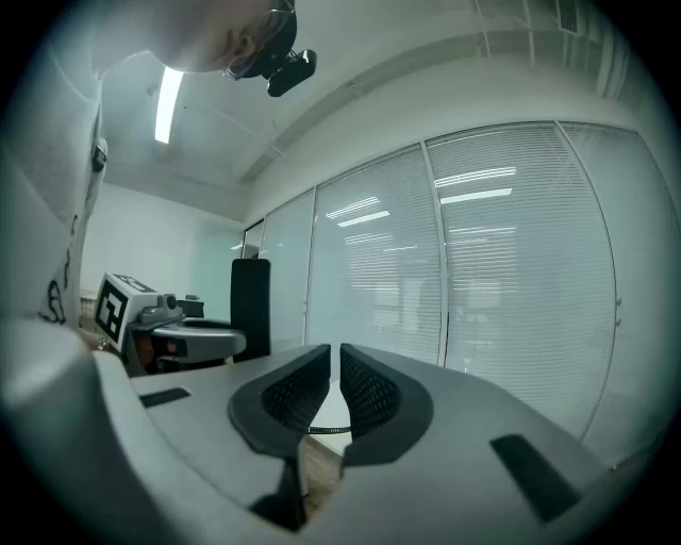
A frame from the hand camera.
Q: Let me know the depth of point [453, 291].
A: 73.9 centimetres
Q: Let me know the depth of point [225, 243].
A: 258.7 centimetres
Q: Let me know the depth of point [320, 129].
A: 169.5 centimetres
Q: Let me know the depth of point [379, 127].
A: 114.9 centimetres
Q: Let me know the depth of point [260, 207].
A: 240.3 centimetres
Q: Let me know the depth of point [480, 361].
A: 58.7 centimetres
